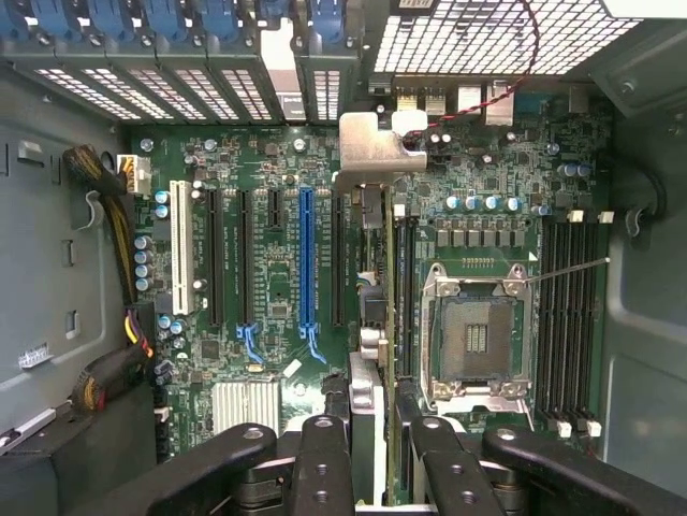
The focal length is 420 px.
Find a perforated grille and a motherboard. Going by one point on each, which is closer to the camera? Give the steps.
Perforated grille: at (473, 37), depth ≈ 19.6 cm
Motherboard: at (263, 260), depth ≈ 28.2 cm
Compare the depths: 19.6 < 28.2
Closer: perforated grille
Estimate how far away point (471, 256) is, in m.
0.286
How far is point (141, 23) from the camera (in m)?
0.164
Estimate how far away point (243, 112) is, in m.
0.250
